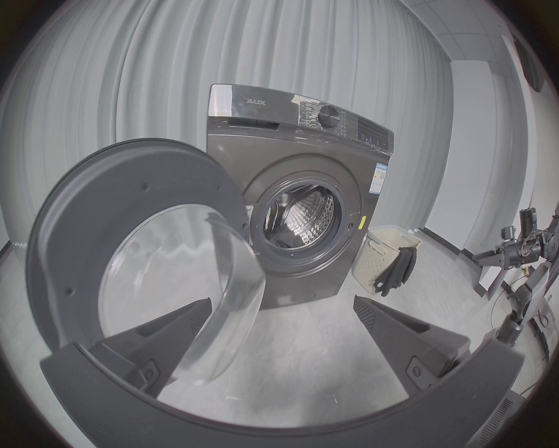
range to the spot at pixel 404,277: 27.7 in
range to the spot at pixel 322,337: 22.3 in
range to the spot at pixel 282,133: 13.3 in
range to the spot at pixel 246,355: 18.5 in
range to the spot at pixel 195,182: 7.6 in
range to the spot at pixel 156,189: 5.4 in
